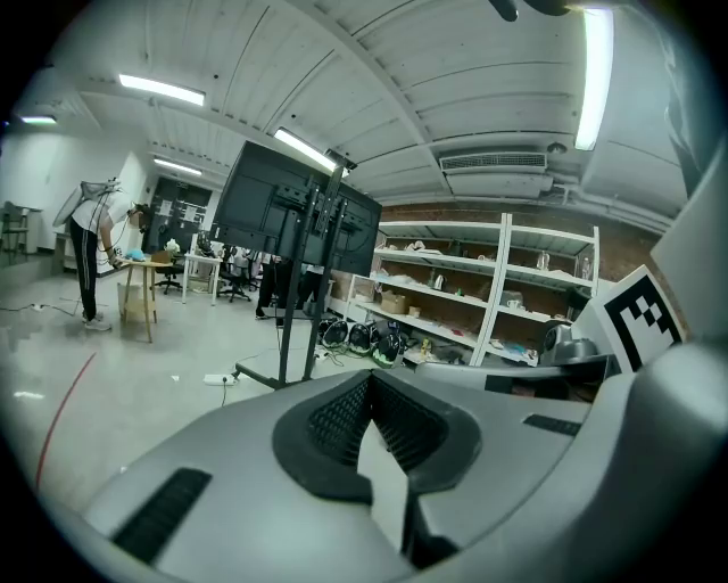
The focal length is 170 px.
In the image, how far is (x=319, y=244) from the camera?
3.782 feet

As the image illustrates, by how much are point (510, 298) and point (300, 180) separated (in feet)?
7.808

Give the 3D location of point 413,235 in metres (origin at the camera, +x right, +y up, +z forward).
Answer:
(0.775, 0.881, 2.777)

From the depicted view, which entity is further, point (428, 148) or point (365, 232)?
point (428, 148)

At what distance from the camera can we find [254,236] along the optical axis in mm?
901

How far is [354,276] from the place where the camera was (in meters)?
2.777

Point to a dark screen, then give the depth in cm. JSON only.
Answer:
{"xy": [291, 211], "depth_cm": 101.1}

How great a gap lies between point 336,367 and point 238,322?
1.547 meters

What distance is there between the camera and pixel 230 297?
2.961m

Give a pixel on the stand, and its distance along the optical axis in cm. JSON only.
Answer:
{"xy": [291, 308], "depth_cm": 102.8}

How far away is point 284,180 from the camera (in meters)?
0.972

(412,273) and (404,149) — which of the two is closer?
(404,149)

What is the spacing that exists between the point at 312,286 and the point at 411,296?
5.704 feet

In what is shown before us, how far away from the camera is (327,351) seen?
2041 mm

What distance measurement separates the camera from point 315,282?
9.874 feet

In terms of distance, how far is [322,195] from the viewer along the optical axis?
3.485 feet

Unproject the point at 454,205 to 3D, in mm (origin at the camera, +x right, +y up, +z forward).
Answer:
(1406, 1325, 2459)

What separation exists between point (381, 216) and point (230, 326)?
10.575 feet

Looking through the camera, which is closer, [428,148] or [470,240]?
[428,148]
